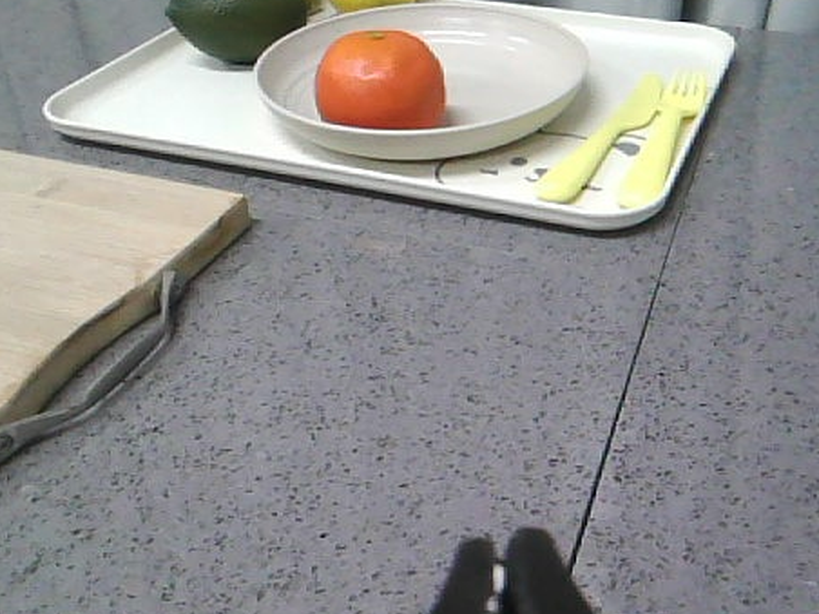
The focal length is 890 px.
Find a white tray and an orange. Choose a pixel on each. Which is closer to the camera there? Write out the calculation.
White tray: at (167, 98), depth ≈ 56.9 cm
Orange: at (377, 78), depth ≈ 46.7 cm
Comparison: 46.7 < 56.9
Closer: orange
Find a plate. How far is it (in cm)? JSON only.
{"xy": [513, 69], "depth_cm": 60.1}
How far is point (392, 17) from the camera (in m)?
0.614
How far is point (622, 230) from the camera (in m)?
0.448
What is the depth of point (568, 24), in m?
0.653
